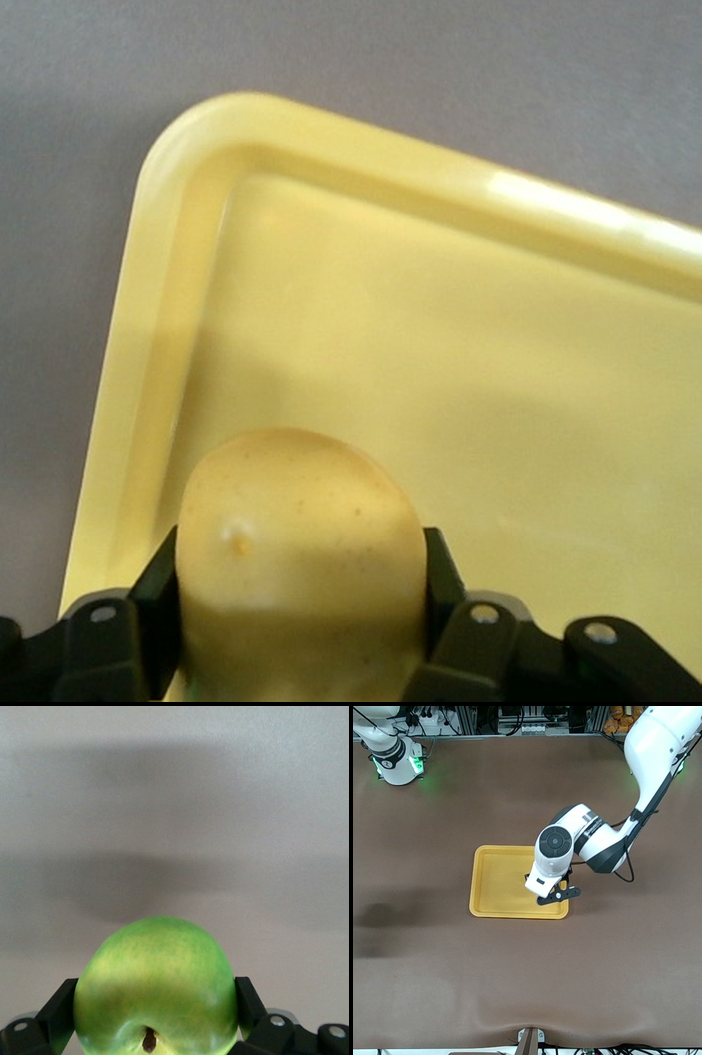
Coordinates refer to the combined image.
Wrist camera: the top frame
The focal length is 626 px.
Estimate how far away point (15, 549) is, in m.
0.268
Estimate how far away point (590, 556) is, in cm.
26.3
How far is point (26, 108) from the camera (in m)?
0.214
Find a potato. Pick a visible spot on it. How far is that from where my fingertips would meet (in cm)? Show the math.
Where the fingertips would meet: pixel (306, 585), depth: about 16.4 cm
Potato: pixel (296, 557), depth: about 12.4 cm
Ahead = object depth - fingertip depth = 12.4 - 16.4 = -4.0 cm
Right of the fingertips: about 0.1 cm
Down from the fingertips: about -2.1 cm
Straight-line distance = sqrt(ahead^2 + right^2 + down^2) = sqrt((-4.0)^2 + 0.1^2 + (-2.1)^2) = 4.5 cm
